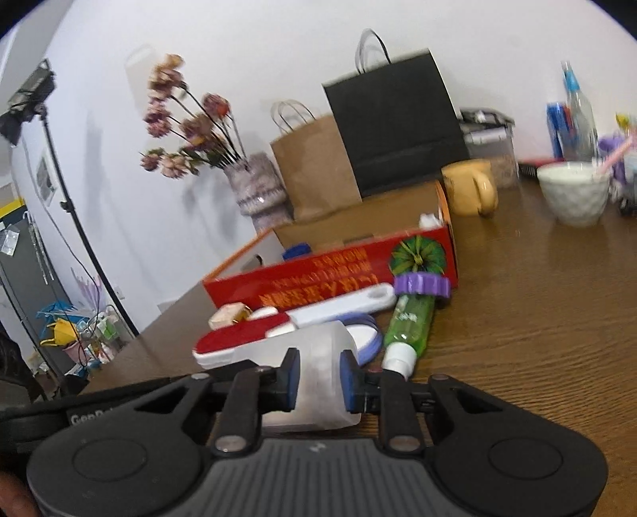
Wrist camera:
**Question:** What's the 3D distance the yellow mug at pixel x=471, y=186 to the purple cap at pixel x=422, y=285, in m? Tell me briefly.
**Answer:** Somewhere around 0.291 metres.

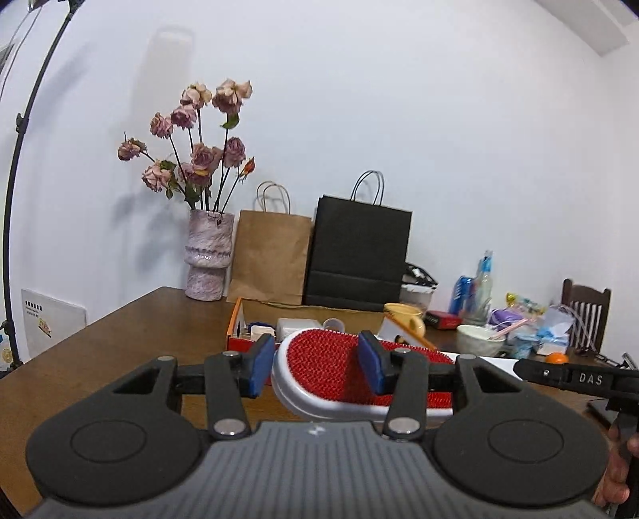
**Question:** What's the 3D distance the lint brush at pixel x=340, y=371 to the point at x=306, y=441, in m? Tell me briefly.
**Answer:** Somewhere around 0.090 metres.

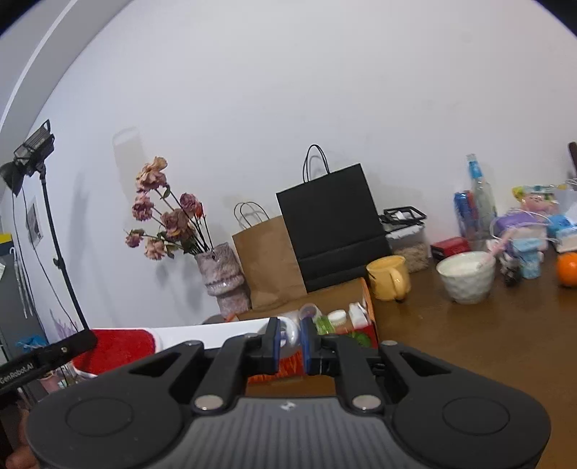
**Question:** What's the 3D distance the point at x=424, y=172 to the wooden table at pixel x=469, y=342, in m? Tell me briefly.
**Answer:** Somewhere around 0.555 metres.

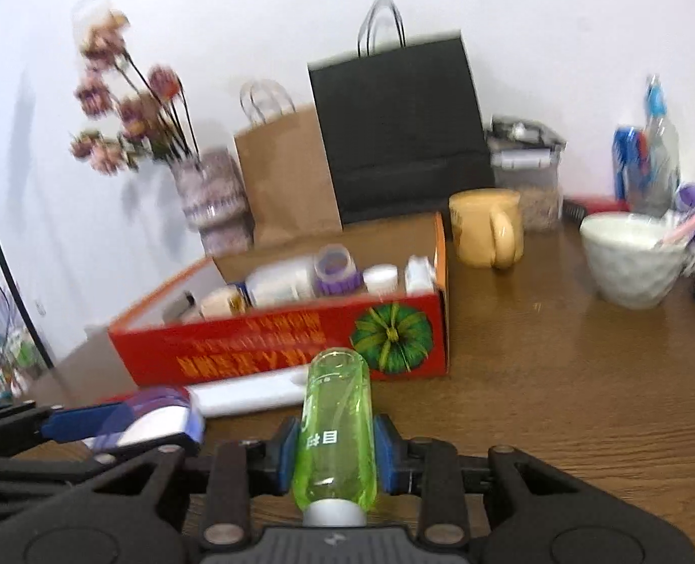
**Question:** What's the 3D distance the white bowl at pixel x=629, y=259 to the wooden table at pixel x=587, y=375, in m? Tell me briefly.
**Answer:** Somewhere around 0.120 metres.

